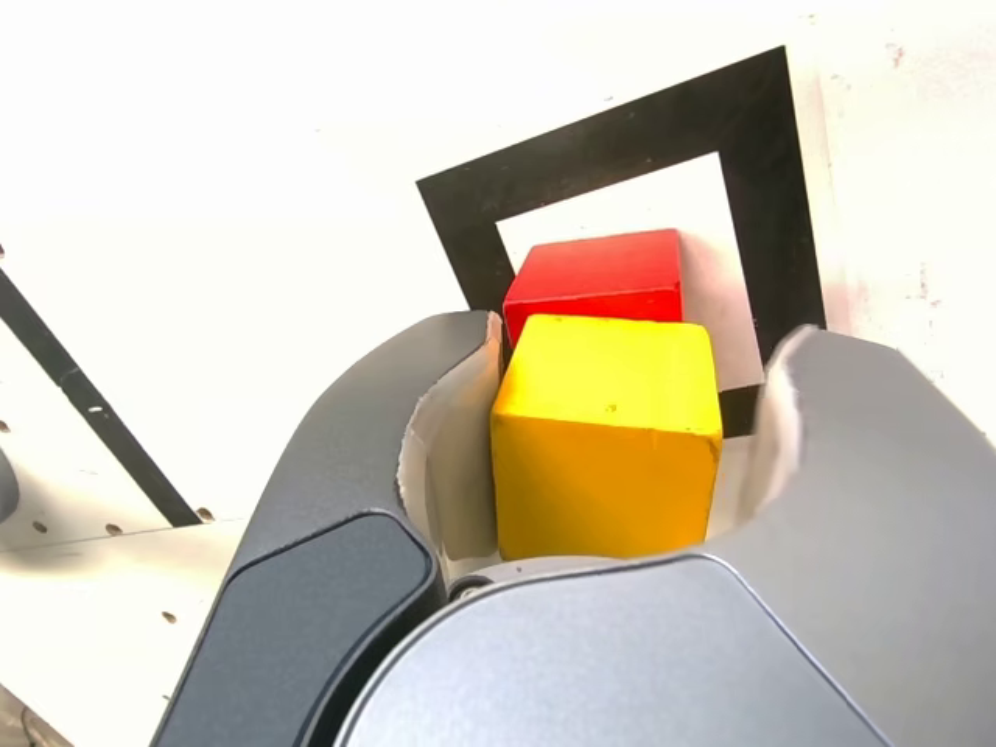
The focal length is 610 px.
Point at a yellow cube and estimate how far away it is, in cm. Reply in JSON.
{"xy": [607, 427], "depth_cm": 10.3}
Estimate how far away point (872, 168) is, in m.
0.14
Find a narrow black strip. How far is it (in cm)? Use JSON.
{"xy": [109, 424], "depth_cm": 26.1}
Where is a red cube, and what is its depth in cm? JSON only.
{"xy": [624, 276], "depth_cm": 14.1}
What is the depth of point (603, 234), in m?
0.17
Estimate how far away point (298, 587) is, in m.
0.07
